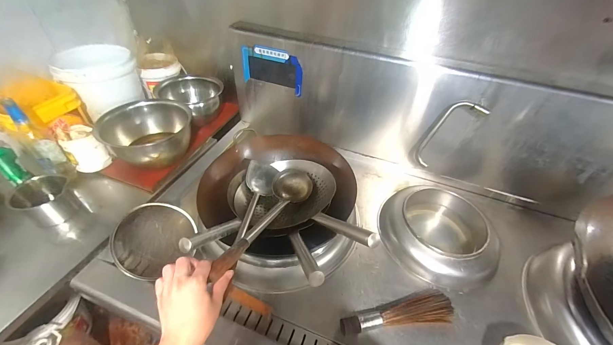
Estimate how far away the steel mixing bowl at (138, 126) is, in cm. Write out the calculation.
Edge pixels: (92, 133), (191, 133)
Physical size ≈ 34.4 cm
Apparent size = 191 - 92 = 99 px
Focal length ≈ 260 px
Depth = focal length × physical size / apparent size = 260 × 34.4 / 99 = 90.3 cm
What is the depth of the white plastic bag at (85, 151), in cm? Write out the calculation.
Edge pixels: (70, 127), (99, 171)
Physical size ≈ 18.1 cm
Apparent size = √((99 - 70)² + (171 - 127)²) = 53 px
Depth = focal length × physical size / apparent size = 260 × 18.1 / 53 = 88.8 cm
